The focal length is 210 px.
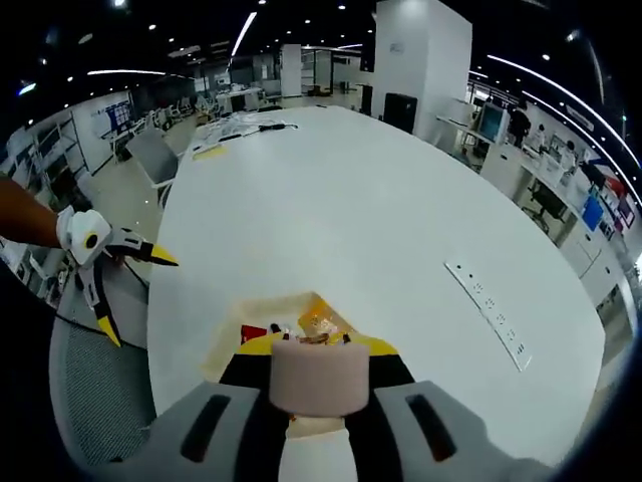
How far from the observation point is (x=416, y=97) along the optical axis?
2015mm

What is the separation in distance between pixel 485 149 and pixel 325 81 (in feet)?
15.397

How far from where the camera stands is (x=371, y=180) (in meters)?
0.598

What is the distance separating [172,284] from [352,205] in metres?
0.441

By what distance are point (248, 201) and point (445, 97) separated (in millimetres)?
3056

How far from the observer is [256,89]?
165.73 inches

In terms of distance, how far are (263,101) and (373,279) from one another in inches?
239.37

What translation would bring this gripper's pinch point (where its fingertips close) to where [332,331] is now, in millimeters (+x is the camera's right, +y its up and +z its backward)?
(8, -62, -137)

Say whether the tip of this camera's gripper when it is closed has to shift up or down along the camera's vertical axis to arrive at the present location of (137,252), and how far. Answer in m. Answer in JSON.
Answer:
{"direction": "up", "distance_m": 0.042}

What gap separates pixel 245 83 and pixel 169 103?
2.407m

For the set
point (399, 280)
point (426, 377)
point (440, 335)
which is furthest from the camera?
point (399, 280)

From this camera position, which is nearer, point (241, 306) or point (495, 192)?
point (241, 306)

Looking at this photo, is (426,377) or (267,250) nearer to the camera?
(426,377)

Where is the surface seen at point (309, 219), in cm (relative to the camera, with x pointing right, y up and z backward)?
(-2.0, 5.4, -46.7)

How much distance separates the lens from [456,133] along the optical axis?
8.016ft

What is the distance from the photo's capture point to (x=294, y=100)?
465.2 centimetres

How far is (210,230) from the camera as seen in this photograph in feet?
1.449

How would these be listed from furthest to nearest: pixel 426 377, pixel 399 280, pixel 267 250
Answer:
pixel 267 250 → pixel 399 280 → pixel 426 377

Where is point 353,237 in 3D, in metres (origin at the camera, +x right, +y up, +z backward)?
(0.072, 0.013, -0.429)

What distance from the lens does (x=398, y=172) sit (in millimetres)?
649

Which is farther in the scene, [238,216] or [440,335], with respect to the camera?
[238,216]

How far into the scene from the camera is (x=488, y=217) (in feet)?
1.632

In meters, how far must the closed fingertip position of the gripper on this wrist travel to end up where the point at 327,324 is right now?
0.155

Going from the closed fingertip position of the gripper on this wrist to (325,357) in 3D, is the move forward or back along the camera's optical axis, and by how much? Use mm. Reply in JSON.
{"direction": "back", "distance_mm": 71}

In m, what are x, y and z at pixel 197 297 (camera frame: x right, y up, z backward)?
(-0.214, -0.095, -0.321)

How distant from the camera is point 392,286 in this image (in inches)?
13.61

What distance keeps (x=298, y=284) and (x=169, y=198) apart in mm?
536
